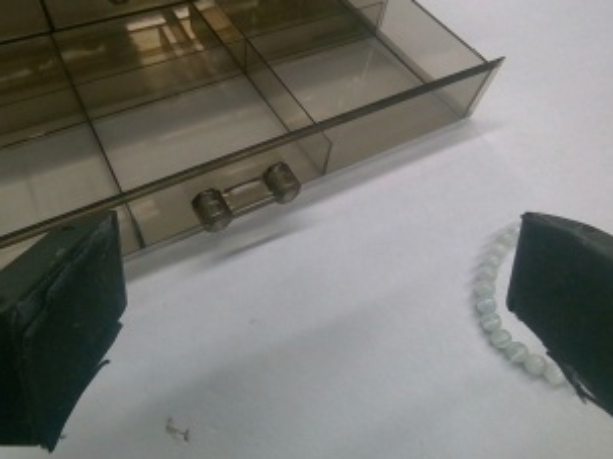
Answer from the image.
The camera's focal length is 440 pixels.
more distant of the small bar handle @ x=245, y=195 / pixel x=403, y=146:
pixel x=403, y=146
distance camera to pixel x=197, y=136 (metres):
0.17
distance pixel x=237, y=445 to the small bar handle @ x=245, y=195 (metres):
0.07
sensor-to-pixel x=334, y=132 distance (metres):
0.15
pixel x=237, y=445 camera distance (metres):
0.11
pixel x=219, y=51 depth (from camera) (metres):
0.21
distance from pixel x=253, y=122 to pixel x=219, y=51 (metres):
0.05
